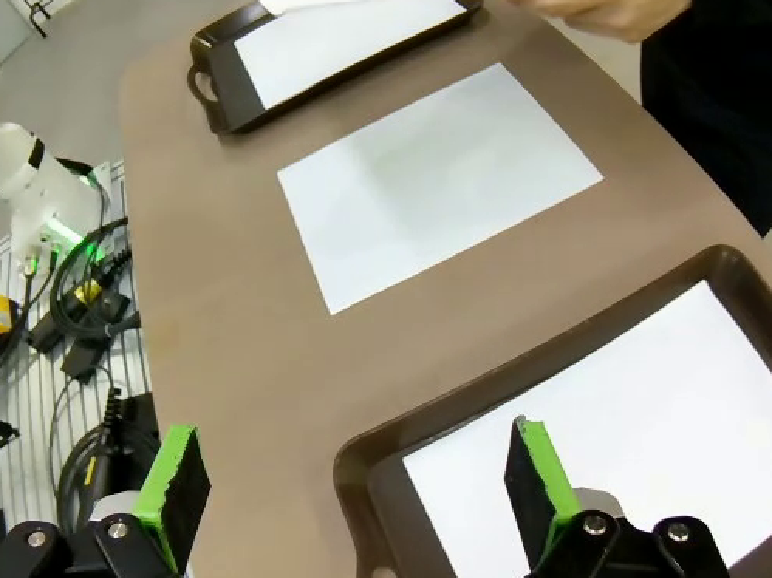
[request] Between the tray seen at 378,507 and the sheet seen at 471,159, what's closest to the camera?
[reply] The tray is closest.
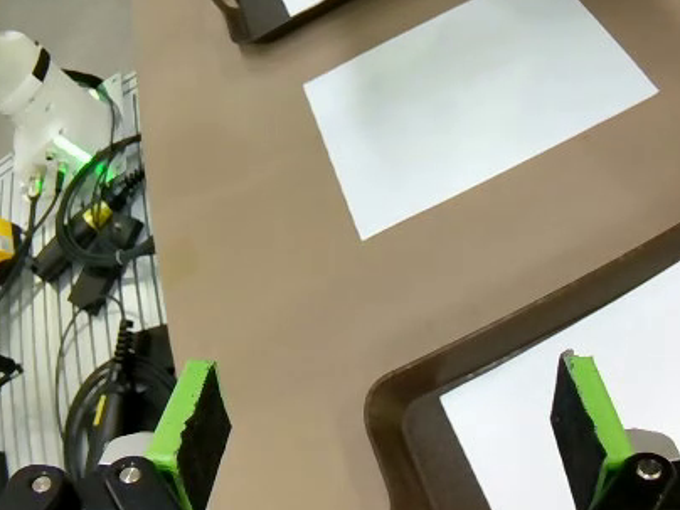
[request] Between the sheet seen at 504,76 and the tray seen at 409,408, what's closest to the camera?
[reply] The tray is closest.
